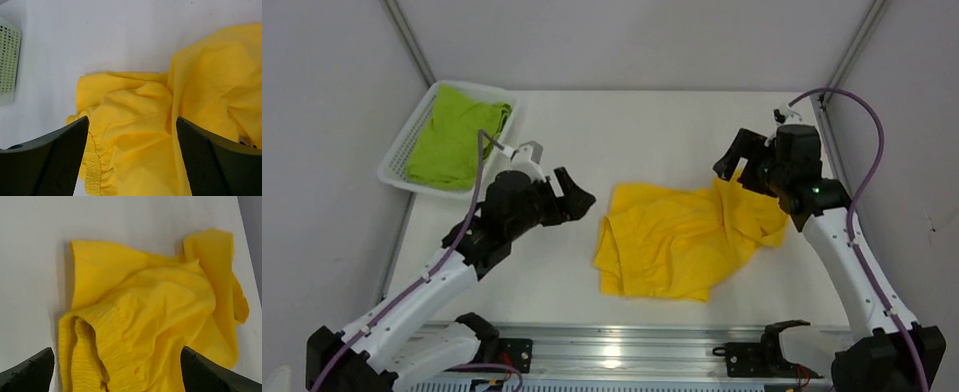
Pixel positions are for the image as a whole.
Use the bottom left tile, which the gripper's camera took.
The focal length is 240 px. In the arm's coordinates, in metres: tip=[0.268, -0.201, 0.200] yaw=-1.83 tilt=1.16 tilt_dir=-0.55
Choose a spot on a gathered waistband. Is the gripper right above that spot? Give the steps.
Gathered waistband: at (111, 371)
Going straight down, the gripper lands at: (34, 360)
Offset right in the picture ~ 0.093 m
Offset up in the picture ~ -0.014 m
Picture right, in the arm's axes = (cos(yaw), sin(yaw)) = (cos(-1.83), sin(-1.83)) = (-0.256, -0.967)
Picture up, in the arm's axes = (-sin(yaw), cos(yaw)) = (0.967, -0.256)
Move = offset right * picture right + offset up * picture up = 0.093 * (-0.256, -0.967) + (-0.014) * (0.967, -0.256) = (-0.037, -0.086) m
New position = tip + move = (0.268, -0.201) + (-0.037, -0.086) = (0.231, -0.287) m
Length of the move = sqrt((-0.037)**2 + (-0.086)**2) = 0.094 m
Lined up (within 0.02 m)? 0.094 >= 0.02, so no
